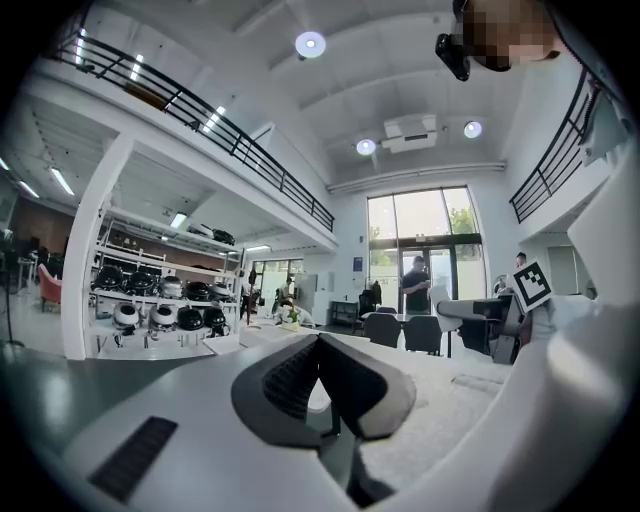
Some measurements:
Does point <256, 191> sit beyond the 1.4 meters mark from the camera? -> yes
What's the range from the camera to point <441, 308>? Reply in plain English. -> 0.21 meters, roughly.
What depth would a depth sensor at the camera report for point <449, 233>? Reply in plain English. -> Estimated at 3.71 meters.
Of point <367, 293> and point <193, 287>, is the latter farther from the camera? -> no
Point <339, 207> is it farther from camera than point <381, 331>? -> yes
Estimate, in the real 3D scene, the distance from point <339, 207> to point <256, 191>. Reply in plain English. -> Looks like 3.65 meters.
